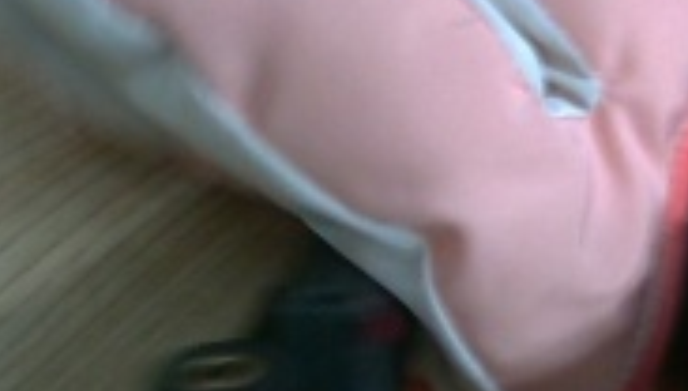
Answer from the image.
How far is the pink fabric at x=422, y=46 from where the picture was taken (centimetres)? No need to be exact.
Answer: 8 cm
the depth at the point at x=355, y=5 (centimetres)? No need to be exact.
Answer: 8 cm
How far does the point at x=667, y=77 lie from the point of view of this shot (centimetres)? No need to be exact.
Answer: 9 cm
distance camera the point at x=614, y=148
(Unit: centimetres) No need to be exact.
Answer: 8 cm
